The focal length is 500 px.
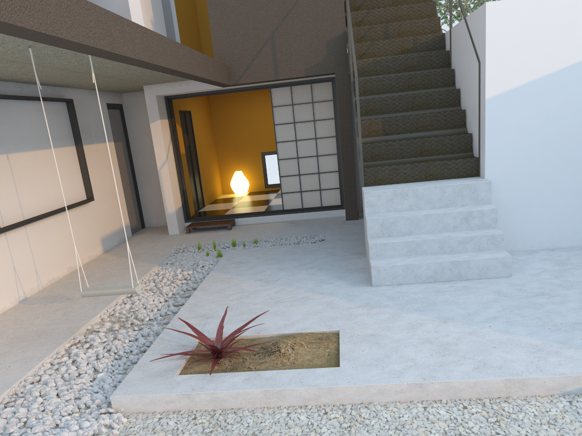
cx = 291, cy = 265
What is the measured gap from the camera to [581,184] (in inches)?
184

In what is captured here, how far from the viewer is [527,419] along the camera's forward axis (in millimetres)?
2518

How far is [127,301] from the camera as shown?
4905mm

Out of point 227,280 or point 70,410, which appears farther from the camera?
point 227,280

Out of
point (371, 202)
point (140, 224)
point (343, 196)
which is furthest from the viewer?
point (140, 224)

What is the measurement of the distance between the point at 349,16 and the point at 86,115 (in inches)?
148

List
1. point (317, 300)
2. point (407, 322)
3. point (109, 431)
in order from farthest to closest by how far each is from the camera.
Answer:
point (317, 300)
point (407, 322)
point (109, 431)

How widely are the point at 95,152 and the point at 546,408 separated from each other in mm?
6371

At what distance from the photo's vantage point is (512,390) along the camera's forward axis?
2716mm

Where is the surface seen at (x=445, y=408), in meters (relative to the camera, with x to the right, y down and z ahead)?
(0.83, 0.77, 2.68)

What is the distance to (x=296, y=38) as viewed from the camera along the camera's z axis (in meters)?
6.49

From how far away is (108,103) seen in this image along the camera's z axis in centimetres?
753

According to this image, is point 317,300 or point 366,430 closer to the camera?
point 366,430

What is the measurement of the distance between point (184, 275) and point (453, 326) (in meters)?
3.15

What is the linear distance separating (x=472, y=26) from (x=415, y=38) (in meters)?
1.27

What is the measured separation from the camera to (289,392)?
2838 millimetres

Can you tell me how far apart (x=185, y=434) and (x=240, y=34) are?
549cm

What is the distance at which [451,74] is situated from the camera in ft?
18.3

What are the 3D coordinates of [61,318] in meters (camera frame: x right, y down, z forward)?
(-2.08, 0.48, 4.54)

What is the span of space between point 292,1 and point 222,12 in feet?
2.99

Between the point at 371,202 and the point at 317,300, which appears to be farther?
the point at 371,202

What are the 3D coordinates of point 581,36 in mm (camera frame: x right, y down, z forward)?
(2499, -1972, 4321)

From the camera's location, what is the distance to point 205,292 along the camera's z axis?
4660 mm
